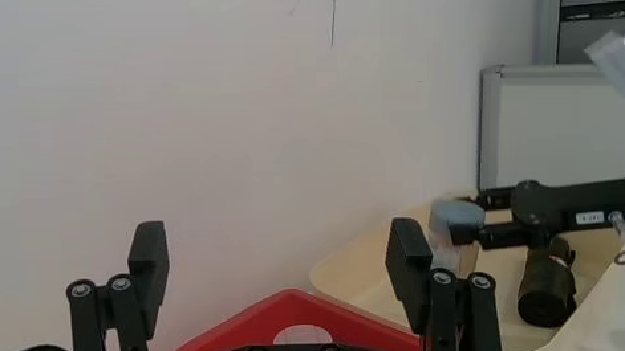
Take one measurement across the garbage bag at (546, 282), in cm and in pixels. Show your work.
Actual size ≈ 6.4 cm
Opposite edges: (520, 282), (575, 282)
Size in pixels = 575 − 520 = 55 px
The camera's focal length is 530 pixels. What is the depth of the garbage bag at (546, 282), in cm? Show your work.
Depth = focal length × actual size ÷ size in pixels = 530 × 6.4 ÷ 55 = 61.7 cm
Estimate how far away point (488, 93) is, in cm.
100.0
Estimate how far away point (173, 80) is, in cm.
47.3
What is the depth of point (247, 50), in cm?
54.1
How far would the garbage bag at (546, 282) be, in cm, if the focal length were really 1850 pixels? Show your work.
Depth = focal length × actual size ÷ size in pixels = 1850 × 6.4 ÷ 55 = 215.3 cm
